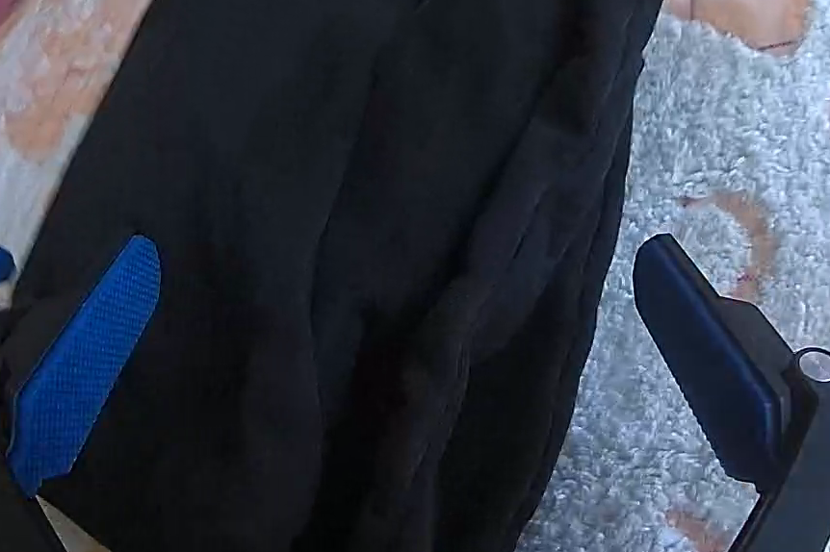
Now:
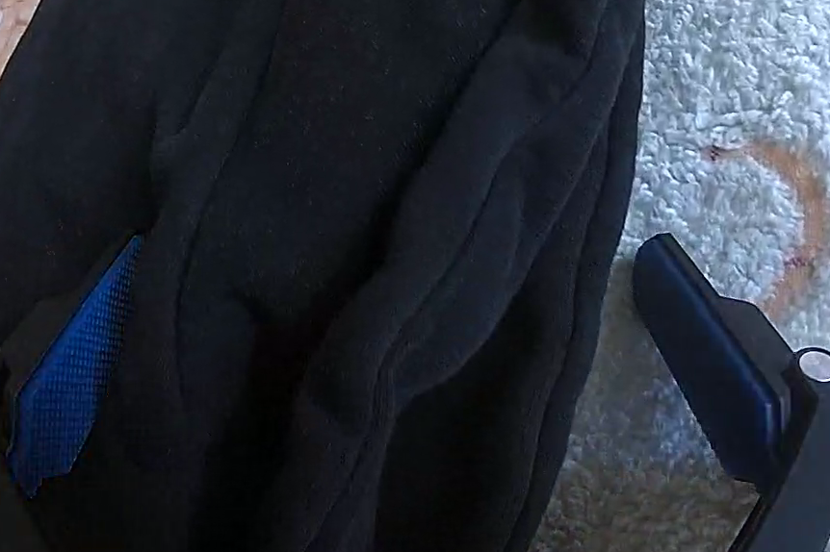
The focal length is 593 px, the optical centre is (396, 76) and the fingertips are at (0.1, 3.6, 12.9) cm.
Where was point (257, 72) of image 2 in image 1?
[349, 147]
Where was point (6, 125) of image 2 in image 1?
[101, 170]
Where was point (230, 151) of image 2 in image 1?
[332, 208]
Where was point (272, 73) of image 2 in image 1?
[361, 148]
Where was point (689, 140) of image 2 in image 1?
[667, 192]
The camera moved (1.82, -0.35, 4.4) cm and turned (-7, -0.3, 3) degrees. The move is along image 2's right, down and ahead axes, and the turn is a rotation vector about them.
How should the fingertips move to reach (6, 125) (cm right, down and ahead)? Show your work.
In image 1: (101, 170)
Lens distortion: too large to triangulate
Depth ≈ 14.3 cm
Right of the camera ≈ -11.2 cm
Down from the camera ≈ 1.4 cm
From the fingertips = (right, down, depth) - fingertips = (-11.2, 1.4, 14.3) - (0.1, 3.6, 12.9) = (-11.3, -2.2, 1.4) cm
Between the fingers? no
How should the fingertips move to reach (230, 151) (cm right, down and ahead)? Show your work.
In image 1: (332, 208)
Lens distortion: small
Without the rotation = (332, 208) rotated by (7, 0.3, -3) degrees = (341, 137)
Disparity in x = 341 - 230 = 111 px
Pixels from centre = 341 - 396 = -55 px
Depth = (focal length * move right - pixels from centre * move ahead) / disparity = (593 * 1.82 - (-55) * 4.4) / 111 = (1079.26 - (-242)) / 111 = 1321.26 / 111 = 11.9 cm
Right of the camera = (x - centre x) * depth / focal length = (230 - 396) * 11.9 / 593 = -3.3 cm
Down from the camera = (y - centre y) * depth / focal length = (151 - 76) * 11.9 / 593 = 1.5 cm
From the fingertips = (right, down, depth) - fingertips = (-3.3, 1.5, 11.9) - (0.1, 3.6, 12.9) = (-3.4, -2.1, -1.0) cm
Between the fingers? no
